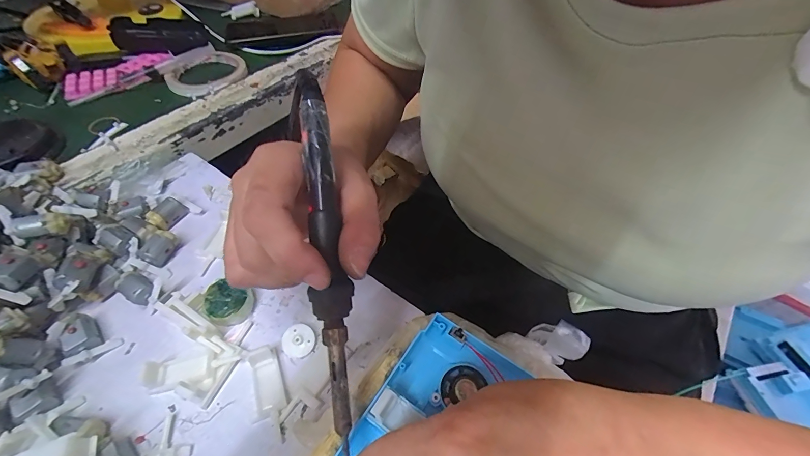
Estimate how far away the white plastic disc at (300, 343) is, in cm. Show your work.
Edges: (298, 323), (298, 358)
Actual size ~ 2.6 cm
Apparent size = 358 - 323 = 35 px
Focal length ~ 350 px
Depth = focal length * actual size / apparent size = 350 * 2.6 / 35 = 26.0 cm
